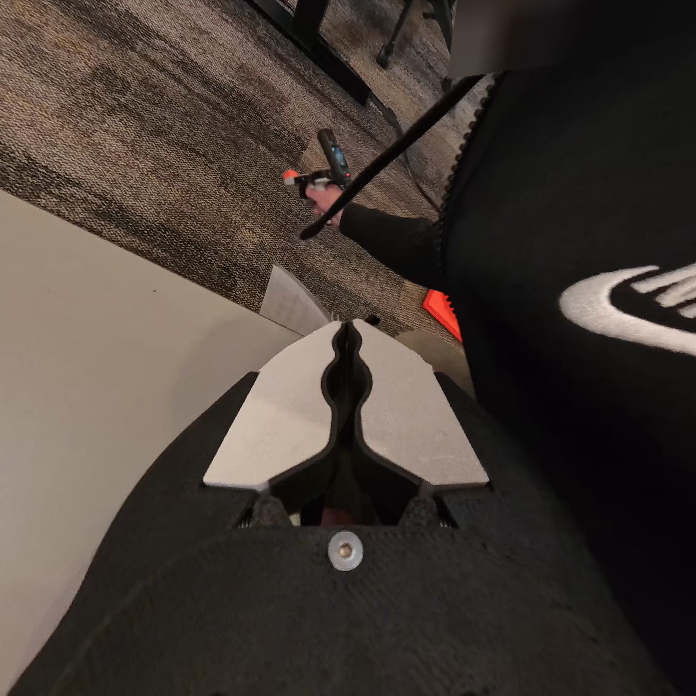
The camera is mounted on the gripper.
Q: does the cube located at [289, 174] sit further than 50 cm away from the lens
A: Yes
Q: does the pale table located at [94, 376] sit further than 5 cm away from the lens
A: Yes
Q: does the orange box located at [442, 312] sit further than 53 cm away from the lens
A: Yes
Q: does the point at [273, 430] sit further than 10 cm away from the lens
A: No
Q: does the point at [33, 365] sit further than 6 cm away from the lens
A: Yes
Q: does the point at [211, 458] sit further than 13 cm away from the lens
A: No
